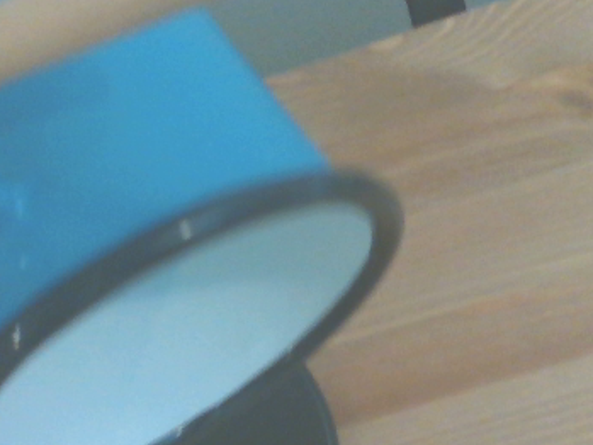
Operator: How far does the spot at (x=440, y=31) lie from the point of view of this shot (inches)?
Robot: 18.4
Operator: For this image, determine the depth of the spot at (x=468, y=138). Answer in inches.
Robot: 17.5
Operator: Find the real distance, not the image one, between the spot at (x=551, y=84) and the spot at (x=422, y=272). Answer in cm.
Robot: 10.0
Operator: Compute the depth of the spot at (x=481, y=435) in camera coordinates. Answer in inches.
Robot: 15.6
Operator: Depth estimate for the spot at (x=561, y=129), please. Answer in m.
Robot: 0.441
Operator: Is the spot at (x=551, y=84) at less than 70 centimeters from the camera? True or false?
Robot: True.
